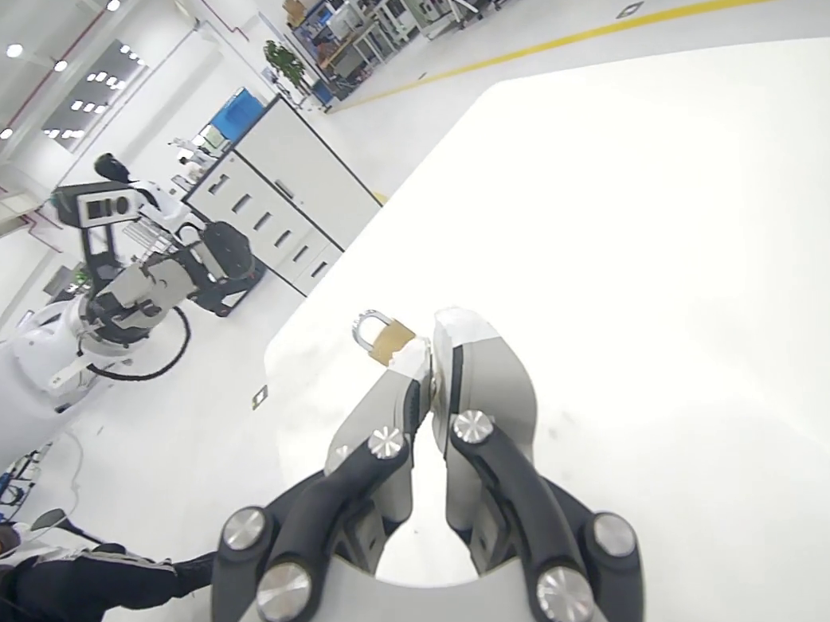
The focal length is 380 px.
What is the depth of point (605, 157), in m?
0.34
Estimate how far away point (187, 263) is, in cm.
36.9
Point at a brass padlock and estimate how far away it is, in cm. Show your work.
Location: (377, 346)
Edge pixels: (364, 349), (393, 319)
Size in pixels = √((393 - 364)² + (349 - 319)²) = 42 px
Real size ≈ 4.1 cm
Distance = focal length · real size / size in pixels = 380 · 4.1 / 42 = 37.1 cm
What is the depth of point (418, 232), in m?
0.50
